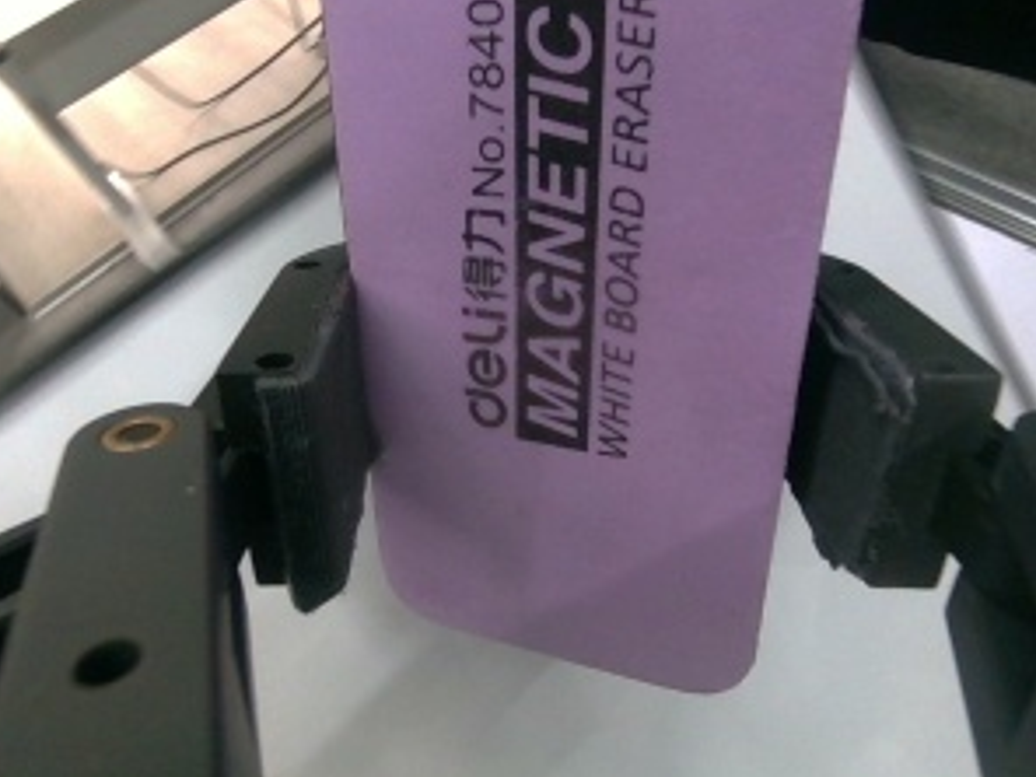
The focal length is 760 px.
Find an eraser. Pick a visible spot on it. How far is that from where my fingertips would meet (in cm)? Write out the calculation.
Where the fingertips would meet: at (551, 342), depth ≈ 10.8 cm
Eraser: at (586, 103), depth ≈ 7.9 cm
Ahead = object depth - fingertip depth = 7.9 - 10.8 = -2.9 cm
Right of the fingertips ≈ 0.2 cm
Down from the fingertips ≈ -2.4 cm
Distance = sqrt(ahead^2 + right^2 + down^2) = sqrt((-2.9)^2 + 0.2^2 + (-2.4)^2) = 3.8 cm
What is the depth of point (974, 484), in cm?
7.6
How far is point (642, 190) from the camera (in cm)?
8.2
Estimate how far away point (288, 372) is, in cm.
8.0
